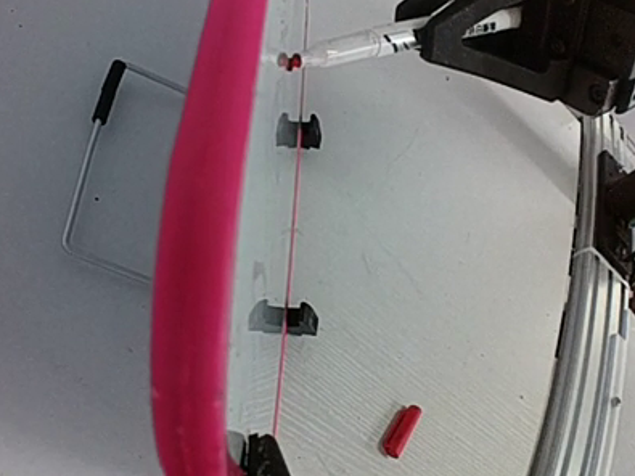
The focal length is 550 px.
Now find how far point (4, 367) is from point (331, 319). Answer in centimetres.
About 22 centimeters apart.

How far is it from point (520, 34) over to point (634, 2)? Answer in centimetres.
My estimate is 5 centimeters.

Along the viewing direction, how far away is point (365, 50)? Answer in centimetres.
Point (365, 50) sits about 16 centimeters away.

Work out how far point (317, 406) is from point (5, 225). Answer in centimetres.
23 centimeters or so.

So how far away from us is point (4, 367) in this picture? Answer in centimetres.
Roughly 26 centimeters.

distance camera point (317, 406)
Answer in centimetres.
Roughly 36 centimeters.

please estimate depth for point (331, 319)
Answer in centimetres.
About 39 centimeters.

